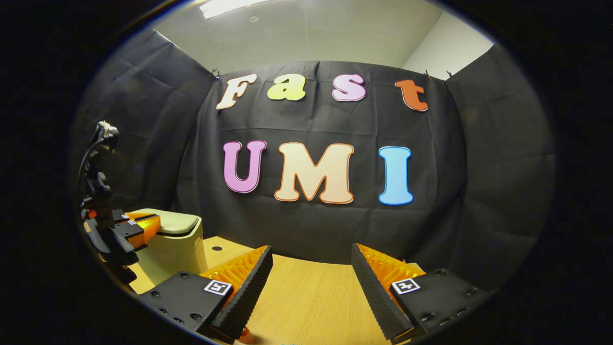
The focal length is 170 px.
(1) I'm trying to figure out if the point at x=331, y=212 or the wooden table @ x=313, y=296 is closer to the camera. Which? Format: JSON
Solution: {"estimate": "wooden table @ x=313, y=296"}
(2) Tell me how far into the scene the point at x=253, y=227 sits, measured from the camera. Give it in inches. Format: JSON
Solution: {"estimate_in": 30.8}
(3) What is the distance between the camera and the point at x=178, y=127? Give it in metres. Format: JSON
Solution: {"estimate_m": 0.854}
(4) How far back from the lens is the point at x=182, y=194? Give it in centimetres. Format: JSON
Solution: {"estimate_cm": 85.0}
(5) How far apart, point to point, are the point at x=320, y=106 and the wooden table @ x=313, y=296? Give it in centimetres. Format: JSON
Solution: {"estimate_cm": 97.3}
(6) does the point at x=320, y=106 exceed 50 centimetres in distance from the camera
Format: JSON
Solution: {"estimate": true}
